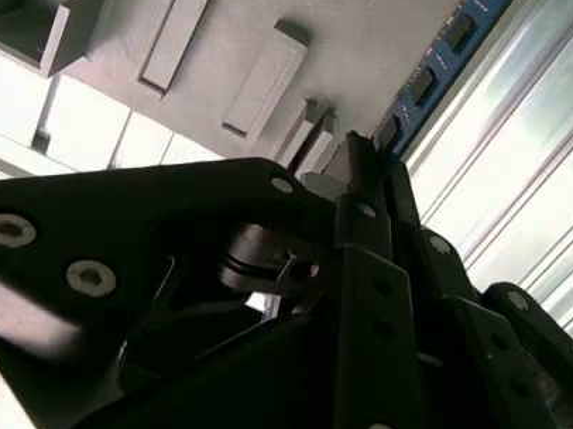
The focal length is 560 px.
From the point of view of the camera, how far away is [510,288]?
123 millimetres

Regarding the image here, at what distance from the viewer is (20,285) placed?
69mm

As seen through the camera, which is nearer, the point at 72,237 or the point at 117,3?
the point at 72,237

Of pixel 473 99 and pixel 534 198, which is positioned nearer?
pixel 473 99

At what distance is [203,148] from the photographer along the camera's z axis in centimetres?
29.7

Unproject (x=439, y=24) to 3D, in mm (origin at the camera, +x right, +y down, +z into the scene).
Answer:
(69, -86, 248)

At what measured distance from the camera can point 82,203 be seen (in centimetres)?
8.5

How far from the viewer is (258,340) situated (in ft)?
0.264

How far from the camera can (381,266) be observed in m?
0.099

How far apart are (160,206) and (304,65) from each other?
18.7cm

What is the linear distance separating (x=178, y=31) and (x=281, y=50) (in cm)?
4.6

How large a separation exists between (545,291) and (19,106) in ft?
1.018

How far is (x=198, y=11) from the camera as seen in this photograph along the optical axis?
0.808 ft

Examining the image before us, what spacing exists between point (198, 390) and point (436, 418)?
0.037 m

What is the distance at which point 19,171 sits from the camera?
317mm

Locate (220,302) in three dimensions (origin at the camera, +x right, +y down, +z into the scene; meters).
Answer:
(-0.012, 0.017, 0.108)

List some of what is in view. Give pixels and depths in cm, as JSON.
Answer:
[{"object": "ram", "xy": [457, 28], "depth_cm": 14.6}]

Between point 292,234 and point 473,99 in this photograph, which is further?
point 473,99
